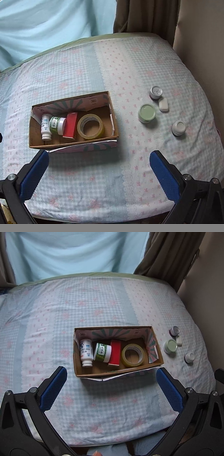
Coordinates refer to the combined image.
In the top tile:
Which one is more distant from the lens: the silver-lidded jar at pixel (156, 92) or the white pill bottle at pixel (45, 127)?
silver-lidded jar
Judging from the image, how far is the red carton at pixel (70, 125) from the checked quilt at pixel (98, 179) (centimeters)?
22
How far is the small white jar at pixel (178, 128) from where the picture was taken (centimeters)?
40
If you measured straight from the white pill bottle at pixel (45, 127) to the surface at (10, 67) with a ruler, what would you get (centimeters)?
79
